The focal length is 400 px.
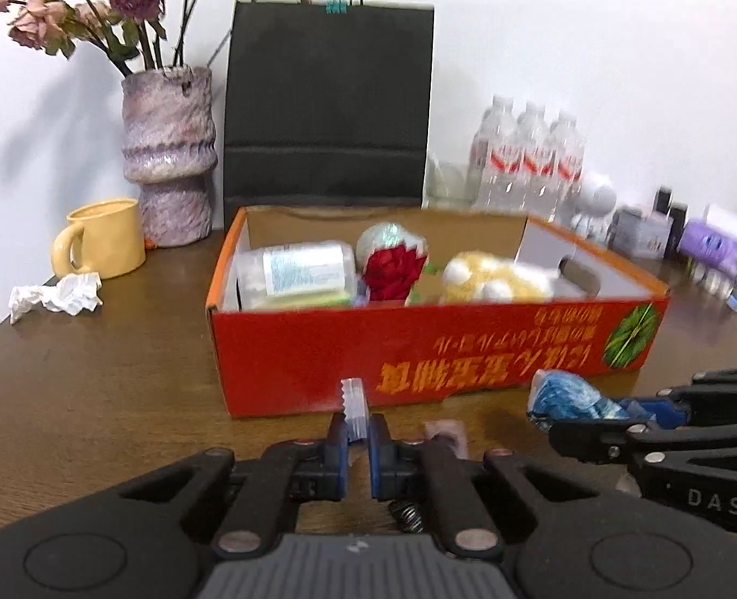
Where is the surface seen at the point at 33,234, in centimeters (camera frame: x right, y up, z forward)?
(-61.2, 13.2, 54.7)

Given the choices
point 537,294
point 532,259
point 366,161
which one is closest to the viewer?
point 537,294

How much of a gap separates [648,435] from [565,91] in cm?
67.1

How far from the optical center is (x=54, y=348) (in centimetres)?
26.7

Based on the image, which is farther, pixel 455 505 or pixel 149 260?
pixel 149 260

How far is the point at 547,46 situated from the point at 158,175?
0.64 meters

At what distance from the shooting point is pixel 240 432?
0.693 ft

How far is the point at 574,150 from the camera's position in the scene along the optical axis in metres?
0.58

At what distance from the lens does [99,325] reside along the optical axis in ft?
1.00

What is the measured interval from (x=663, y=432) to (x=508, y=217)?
368 mm

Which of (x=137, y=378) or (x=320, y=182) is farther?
(x=320, y=182)

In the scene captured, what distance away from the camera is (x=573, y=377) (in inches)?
7.06

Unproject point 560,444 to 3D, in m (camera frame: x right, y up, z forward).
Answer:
(0.090, -0.066, 0.165)

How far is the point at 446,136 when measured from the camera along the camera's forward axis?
604 millimetres

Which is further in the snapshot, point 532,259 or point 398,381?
point 532,259

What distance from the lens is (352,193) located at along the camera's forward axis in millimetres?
505

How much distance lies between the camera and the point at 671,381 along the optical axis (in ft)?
0.89

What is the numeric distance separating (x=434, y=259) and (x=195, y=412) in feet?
1.02

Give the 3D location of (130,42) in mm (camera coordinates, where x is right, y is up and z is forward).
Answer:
(-297, 334, 371)

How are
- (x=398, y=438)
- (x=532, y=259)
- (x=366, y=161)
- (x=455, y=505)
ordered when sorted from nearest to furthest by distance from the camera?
(x=455, y=505)
(x=398, y=438)
(x=532, y=259)
(x=366, y=161)

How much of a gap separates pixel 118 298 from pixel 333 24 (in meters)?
0.41

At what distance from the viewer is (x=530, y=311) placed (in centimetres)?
22.4

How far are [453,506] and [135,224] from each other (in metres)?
0.47
